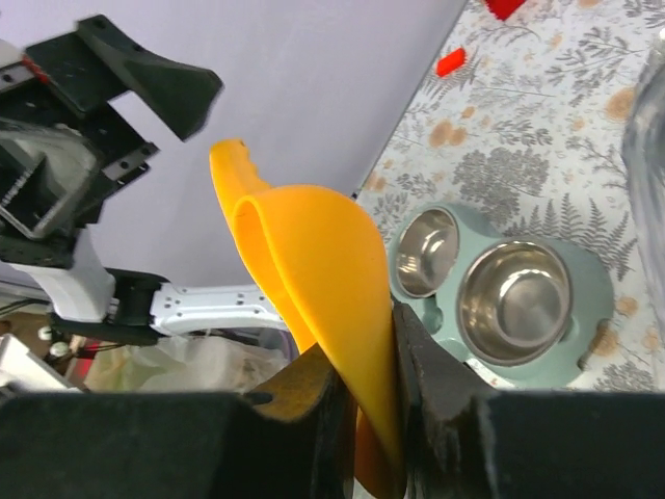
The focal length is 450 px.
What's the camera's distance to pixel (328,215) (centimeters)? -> 11.6
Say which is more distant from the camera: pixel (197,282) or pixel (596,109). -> pixel (197,282)
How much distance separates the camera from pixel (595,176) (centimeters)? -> 45.3
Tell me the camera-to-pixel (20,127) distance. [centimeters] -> 24.5
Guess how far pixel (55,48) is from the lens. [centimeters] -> 31.4
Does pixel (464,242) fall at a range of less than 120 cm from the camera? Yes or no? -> Yes
